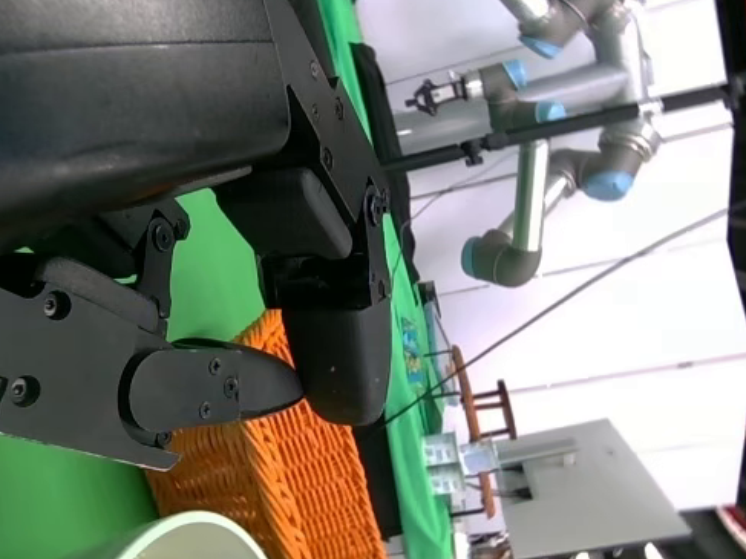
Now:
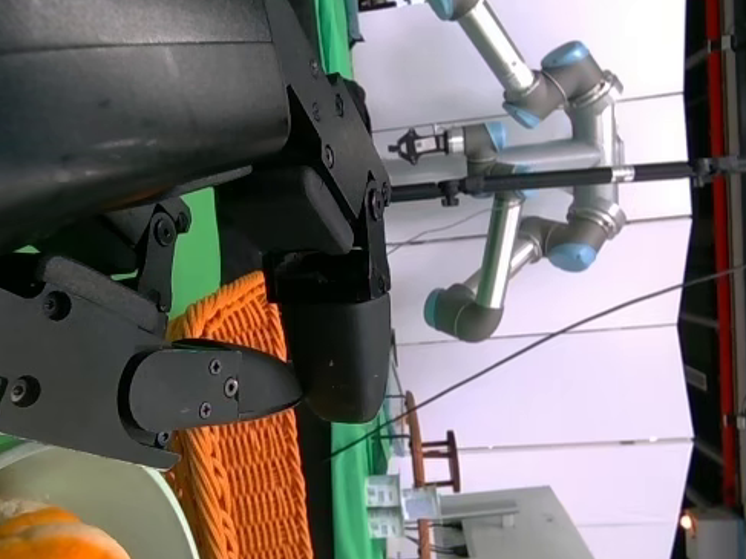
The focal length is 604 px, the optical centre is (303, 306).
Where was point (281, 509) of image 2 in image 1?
[344, 497]
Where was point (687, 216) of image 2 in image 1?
[727, 125]
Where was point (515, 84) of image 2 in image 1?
[529, 15]
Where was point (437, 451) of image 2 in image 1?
[489, 402]
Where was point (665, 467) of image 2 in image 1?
[726, 385]
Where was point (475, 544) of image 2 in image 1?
[538, 485]
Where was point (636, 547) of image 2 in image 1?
[703, 467]
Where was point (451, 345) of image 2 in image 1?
[493, 290]
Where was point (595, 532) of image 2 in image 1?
[659, 457]
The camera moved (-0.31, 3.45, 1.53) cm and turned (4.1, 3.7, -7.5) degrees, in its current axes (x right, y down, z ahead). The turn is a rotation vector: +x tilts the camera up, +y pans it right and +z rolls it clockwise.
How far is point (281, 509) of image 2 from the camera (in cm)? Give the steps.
Match in image 1: (344, 497)
Lens distortion: small
With the camera's turn undone = (344, 497) rotated by (-4.1, -3.7, 7.5) degrees = (277, 547)
Disparity in y = 547 - 509 = 38 px
Pixels from centre = 547 - 306 = 241 px
Depth = (focal length * move down - pixels from centre * move ahead) / disparity = (604 * 3.45 - 241 * 1.53) / 38 = (2083.8 - 368.73) / 38 = 1715.07 / 38 = 45.1 cm
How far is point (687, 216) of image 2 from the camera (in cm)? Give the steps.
Match in image 1: (727, 125)
Lens distortion: too large to triangulate
Depth ≈ 189.8 cm
